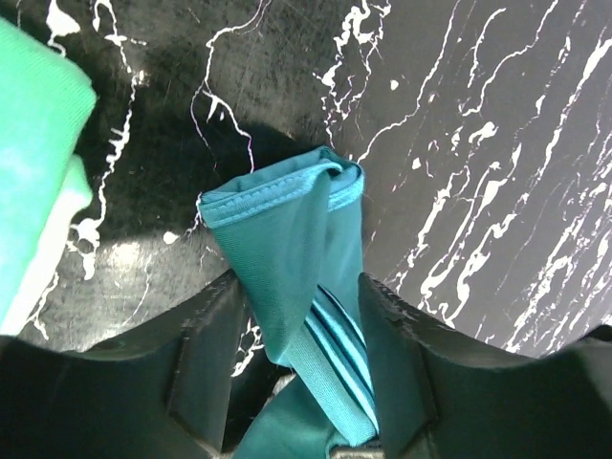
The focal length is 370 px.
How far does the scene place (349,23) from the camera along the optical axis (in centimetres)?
15.5

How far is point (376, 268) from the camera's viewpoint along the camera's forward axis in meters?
0.233

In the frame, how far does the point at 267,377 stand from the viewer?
231mm

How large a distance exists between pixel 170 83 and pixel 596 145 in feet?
1.067

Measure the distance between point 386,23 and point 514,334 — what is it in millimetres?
352

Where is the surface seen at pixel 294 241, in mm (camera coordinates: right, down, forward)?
(-5, 3, 127)

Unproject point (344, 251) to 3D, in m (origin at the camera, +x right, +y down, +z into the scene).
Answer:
(0.016, 0.008, 0.161)

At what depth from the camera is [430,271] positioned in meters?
0.263

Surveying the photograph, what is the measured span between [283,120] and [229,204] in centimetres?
5.9

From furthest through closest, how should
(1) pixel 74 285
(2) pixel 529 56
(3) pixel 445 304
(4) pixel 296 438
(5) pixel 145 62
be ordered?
1. (3) pixel 445 304
2. (2) pixel 529 56
3. (4) pixel 296 438
4. (1) pixel 74 285
5. (5) pixel 145 62

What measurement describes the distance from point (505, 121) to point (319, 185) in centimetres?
16.1

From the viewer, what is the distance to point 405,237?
23.4cm

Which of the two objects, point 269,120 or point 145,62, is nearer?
point 145,62

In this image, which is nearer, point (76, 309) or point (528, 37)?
point (76, 309)

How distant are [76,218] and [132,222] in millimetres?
19

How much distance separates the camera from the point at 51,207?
0.106 m

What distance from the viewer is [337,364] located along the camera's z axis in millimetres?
143

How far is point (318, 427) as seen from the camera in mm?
180

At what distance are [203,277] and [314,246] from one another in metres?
0.069

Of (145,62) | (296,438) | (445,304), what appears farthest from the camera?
(445,304)

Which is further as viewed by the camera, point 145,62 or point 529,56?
point 529,56

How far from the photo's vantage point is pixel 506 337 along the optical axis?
381mm

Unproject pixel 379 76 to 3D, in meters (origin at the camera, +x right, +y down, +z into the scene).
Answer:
(0.033, -0.073, 0.173)
